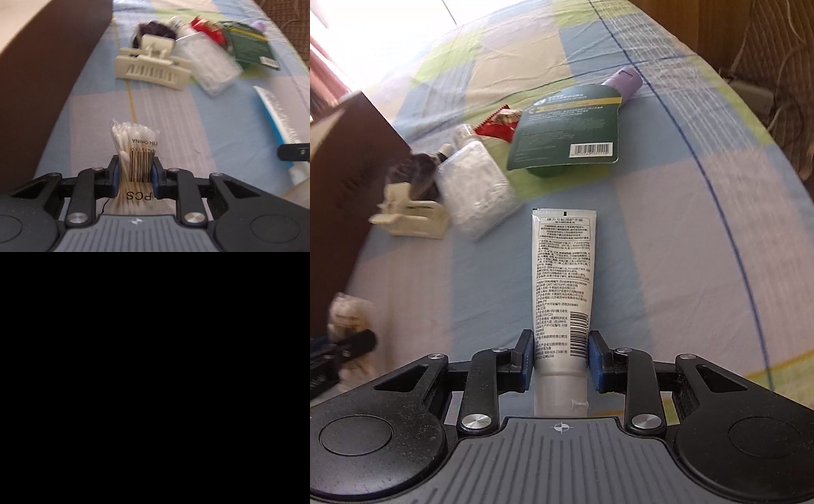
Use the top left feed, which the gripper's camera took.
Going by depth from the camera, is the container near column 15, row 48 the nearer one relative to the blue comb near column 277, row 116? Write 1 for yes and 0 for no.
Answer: 1
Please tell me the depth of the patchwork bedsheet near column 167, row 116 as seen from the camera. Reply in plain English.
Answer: From the viewpoint of this photo, the patchwork bedsheet near column 167, row 116 is 22.5 centimetres away.
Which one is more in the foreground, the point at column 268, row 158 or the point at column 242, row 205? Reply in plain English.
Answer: Weighing the point at column 268, row 158 against the point at column 242, row 205 for camera distance, the nearer is the point at column 242, row 205.
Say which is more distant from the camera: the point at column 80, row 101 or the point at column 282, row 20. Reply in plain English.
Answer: Between the point at column 80, row 101 and the point at column 282, row 20, the more distant from the lens is the point at column 282, row 20.
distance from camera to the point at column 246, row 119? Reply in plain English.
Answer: The point at column 246, row 119 appears at a camera distance of 24.3 centimetres.
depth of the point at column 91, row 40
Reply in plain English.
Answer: Relative to the camera, the point at column 91, row 40 sits at a depth of 23.0 centimetres.
